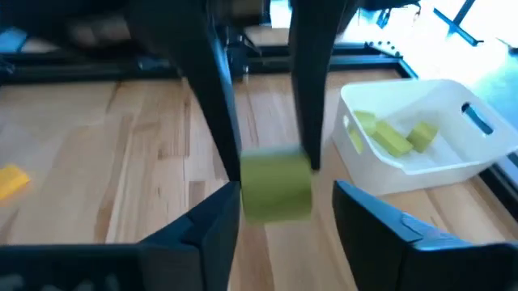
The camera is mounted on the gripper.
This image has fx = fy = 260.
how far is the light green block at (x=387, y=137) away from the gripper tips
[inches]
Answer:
13.1
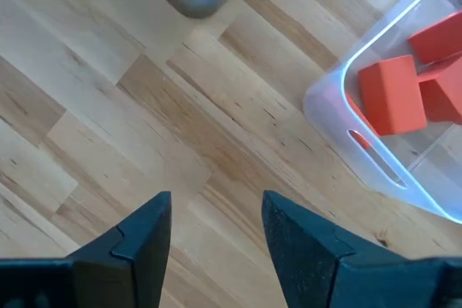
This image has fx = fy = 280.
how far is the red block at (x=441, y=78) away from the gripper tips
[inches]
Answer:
9.4
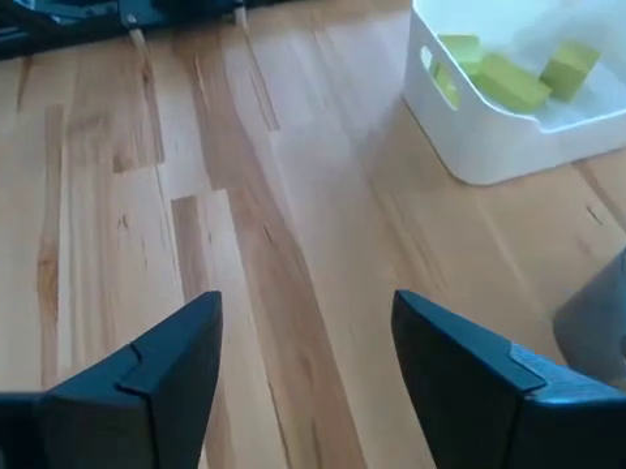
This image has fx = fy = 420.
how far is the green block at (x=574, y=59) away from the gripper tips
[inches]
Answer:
15.0
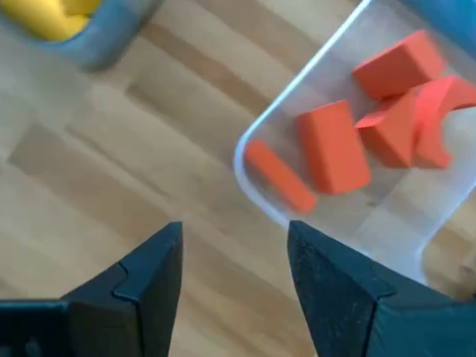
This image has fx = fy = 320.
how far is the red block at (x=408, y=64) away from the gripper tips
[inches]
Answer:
6.6
